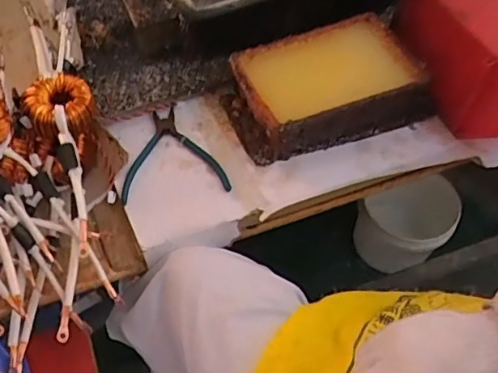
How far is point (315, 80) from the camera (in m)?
0.633
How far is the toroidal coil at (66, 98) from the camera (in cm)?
64.6
